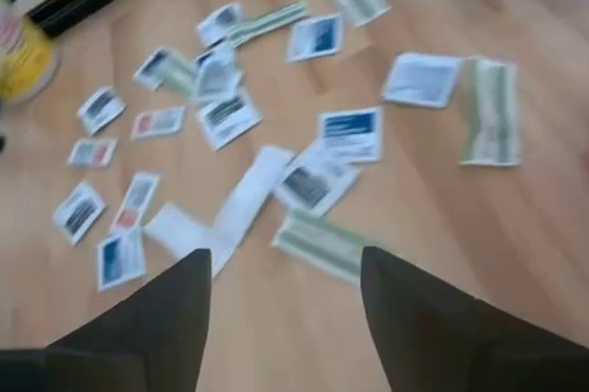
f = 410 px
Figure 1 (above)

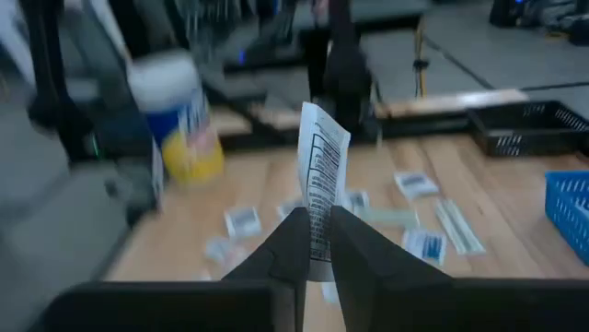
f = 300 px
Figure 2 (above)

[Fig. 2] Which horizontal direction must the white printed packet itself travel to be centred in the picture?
left
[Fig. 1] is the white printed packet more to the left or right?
right
